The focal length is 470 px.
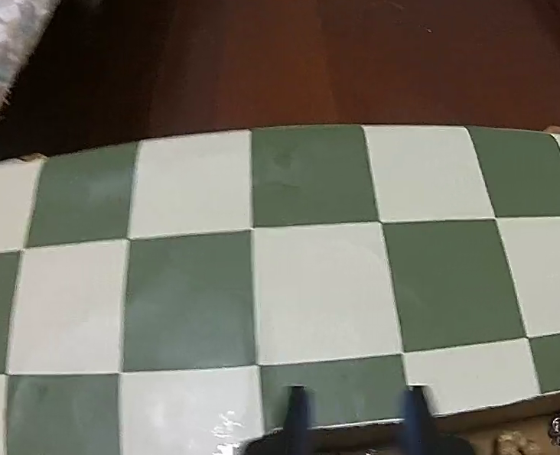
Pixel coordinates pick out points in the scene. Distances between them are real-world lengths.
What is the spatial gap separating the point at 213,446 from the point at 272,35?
1.023 meters

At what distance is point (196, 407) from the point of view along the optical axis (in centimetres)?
22.4

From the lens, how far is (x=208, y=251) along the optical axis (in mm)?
268

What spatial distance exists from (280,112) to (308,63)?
6.55 inches

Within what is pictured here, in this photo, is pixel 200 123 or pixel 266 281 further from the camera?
pixel 200 123

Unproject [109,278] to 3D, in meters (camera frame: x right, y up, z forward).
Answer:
(-0.100, -0.028, 0.261)

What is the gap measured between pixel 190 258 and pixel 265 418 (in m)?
0.099

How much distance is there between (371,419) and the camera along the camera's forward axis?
0.218 m

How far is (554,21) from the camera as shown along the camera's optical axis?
117.2 centimetres

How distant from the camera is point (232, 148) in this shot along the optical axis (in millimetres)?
306

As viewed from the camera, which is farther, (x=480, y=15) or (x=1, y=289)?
(x=480, y=15)

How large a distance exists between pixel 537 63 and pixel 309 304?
1.139 meters

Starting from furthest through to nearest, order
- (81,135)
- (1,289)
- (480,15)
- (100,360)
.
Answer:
(480,15)
(81,135)
(1,289)
(100,360)

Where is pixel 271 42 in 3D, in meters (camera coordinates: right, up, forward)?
(-0.031, 0.436, 1.050)

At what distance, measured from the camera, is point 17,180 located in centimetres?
30.1

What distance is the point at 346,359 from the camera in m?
0.235

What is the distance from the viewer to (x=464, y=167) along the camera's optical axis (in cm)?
29.7

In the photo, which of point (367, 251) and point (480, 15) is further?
point (480, 15)

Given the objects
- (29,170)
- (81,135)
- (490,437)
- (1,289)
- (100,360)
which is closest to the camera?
(490,437)

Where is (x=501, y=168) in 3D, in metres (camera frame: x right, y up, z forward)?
(0.151, 0.044, 0.297)

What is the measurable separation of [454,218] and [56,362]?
0.826 feet

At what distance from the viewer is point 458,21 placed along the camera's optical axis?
1121 mm
